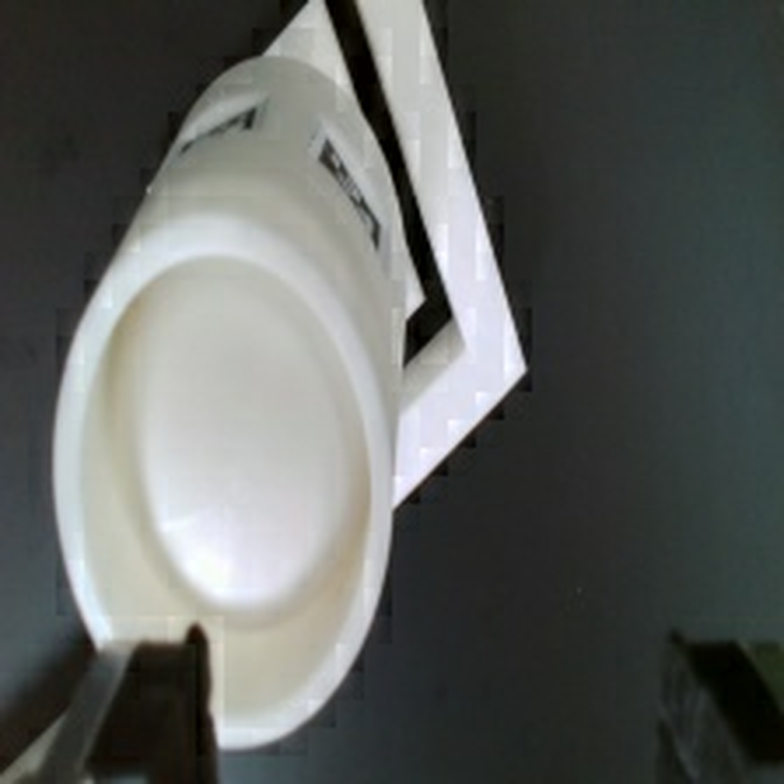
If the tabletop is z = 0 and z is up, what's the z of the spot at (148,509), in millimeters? 144 millimeters.
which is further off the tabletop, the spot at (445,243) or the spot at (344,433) The spot at (344,433).
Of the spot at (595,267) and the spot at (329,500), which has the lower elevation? The spot at (595,267).
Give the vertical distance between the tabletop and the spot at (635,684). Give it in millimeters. 0 millimeters.
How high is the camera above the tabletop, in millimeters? 252 millimeters.
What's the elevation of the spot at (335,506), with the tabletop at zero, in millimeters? 143 millimeters.
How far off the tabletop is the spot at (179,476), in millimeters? 143 millimeters.
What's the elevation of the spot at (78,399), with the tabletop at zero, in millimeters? 157 millimeters.
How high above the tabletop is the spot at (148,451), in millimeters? 143 millimeters.
